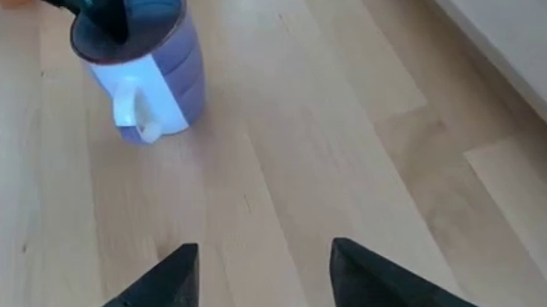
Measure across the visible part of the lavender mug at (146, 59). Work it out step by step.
Real span ≈ 7.3 cm
Endpoints: (102, 84), (195, 32)
Span in pixels = sqrt((195 - 102)^2 + (84 - 32)^2) = 107 px
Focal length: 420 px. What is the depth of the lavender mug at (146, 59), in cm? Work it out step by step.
Depth = focal length * real span / span in pixels = 420 * 7.3 / 107 = 28.7 cm
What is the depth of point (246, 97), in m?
0.36
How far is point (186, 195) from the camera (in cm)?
32.8
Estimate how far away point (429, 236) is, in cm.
27.3
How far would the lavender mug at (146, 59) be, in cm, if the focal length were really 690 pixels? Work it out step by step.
Depth = focal length * real span / span in pixels = 690 * 7.3 / 107 = 47.1 cm
